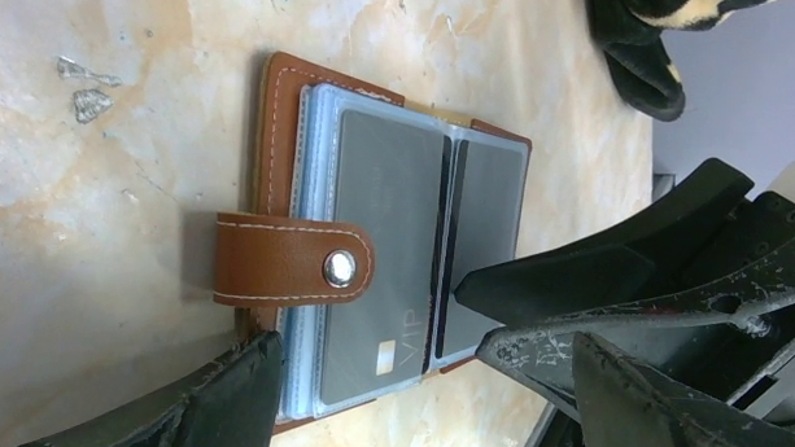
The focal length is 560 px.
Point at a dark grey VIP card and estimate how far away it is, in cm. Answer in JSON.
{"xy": [394, 154], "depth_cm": 17.3}
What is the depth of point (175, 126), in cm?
12.5
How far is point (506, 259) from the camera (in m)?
0.256
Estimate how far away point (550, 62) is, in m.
0.294
